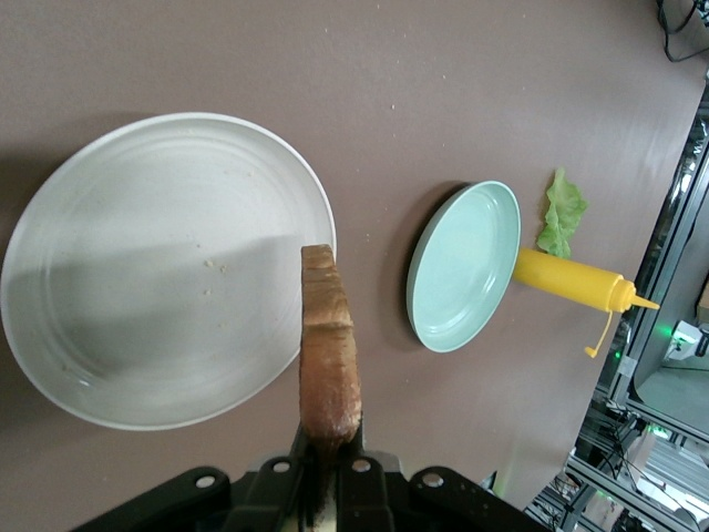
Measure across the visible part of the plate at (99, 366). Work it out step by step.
Real size ≈ 19.4 cm
Edges: (104, 426), (224, 115)
Size in the image = √((224 − 104)² + (426 − 115)²) = 333 px
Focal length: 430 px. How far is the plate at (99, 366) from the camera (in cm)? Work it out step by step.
Distance = focal length × real size ÷ size in the image = 430 × 19.4 ÷ 333 = 25.1 cm
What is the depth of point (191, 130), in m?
0.24
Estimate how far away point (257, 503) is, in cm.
9.7
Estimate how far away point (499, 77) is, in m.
0.45
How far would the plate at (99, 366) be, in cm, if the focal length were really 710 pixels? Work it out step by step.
Distance = focal length × real size ÷ size in the image = 710 × 19.4 ÷ 333 = 41.4 cm
